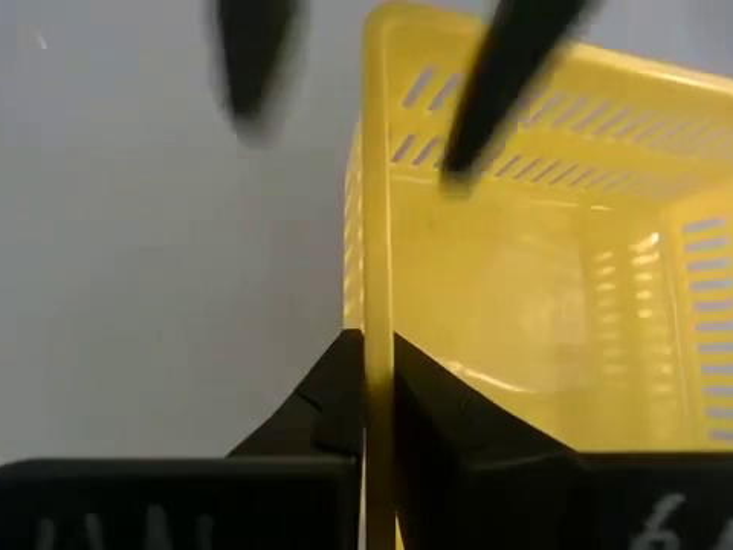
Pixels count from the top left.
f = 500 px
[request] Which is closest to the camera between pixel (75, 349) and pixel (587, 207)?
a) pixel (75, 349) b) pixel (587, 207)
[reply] a)
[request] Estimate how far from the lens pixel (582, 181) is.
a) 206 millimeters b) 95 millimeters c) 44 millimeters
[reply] a)
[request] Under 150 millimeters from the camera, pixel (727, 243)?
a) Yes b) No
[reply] b)
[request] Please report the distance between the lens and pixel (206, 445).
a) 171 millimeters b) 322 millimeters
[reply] a)
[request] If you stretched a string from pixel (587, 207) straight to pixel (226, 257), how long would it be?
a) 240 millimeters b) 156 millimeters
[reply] b)
